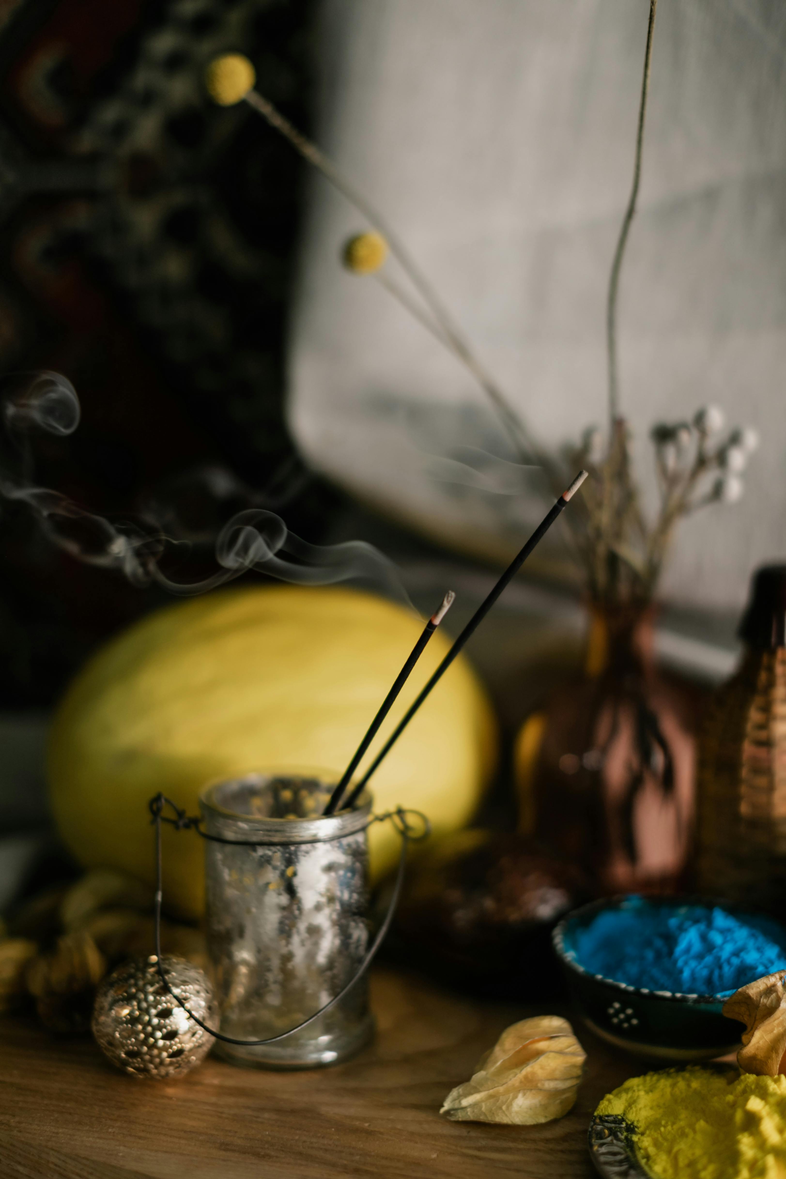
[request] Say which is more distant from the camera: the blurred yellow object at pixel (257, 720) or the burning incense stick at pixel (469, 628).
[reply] the blurred yellow object
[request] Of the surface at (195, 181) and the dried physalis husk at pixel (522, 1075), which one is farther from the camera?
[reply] the surface at (195, 181)
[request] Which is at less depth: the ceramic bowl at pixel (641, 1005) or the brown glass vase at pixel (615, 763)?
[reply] the ceramic bowl
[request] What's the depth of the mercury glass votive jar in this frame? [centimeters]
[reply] 50.9 centimetres
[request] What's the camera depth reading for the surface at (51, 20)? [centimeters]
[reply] 74.4 centimetres
